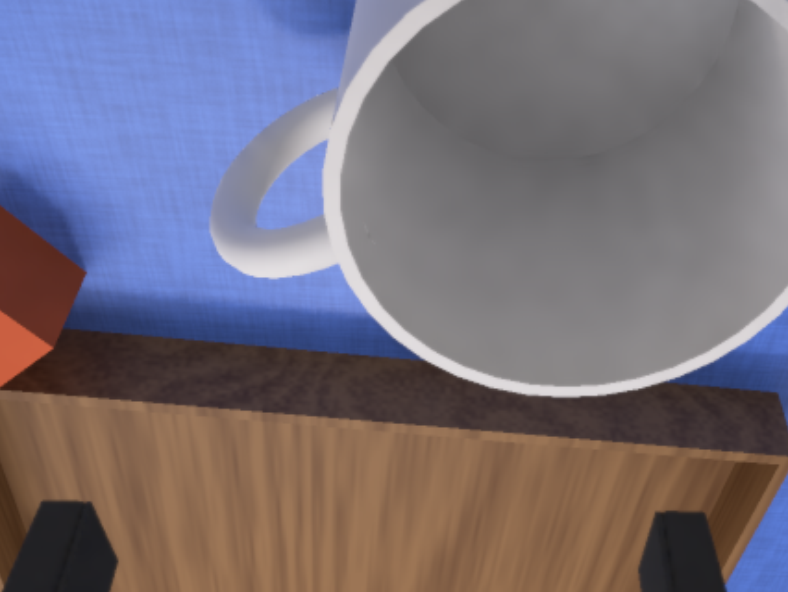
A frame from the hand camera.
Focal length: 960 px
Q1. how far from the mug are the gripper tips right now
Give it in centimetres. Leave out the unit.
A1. 14.3

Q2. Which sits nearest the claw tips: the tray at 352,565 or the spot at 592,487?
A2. spot at 592,487

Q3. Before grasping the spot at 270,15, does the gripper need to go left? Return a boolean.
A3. true

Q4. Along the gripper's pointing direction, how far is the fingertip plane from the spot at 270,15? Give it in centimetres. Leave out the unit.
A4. 15.0

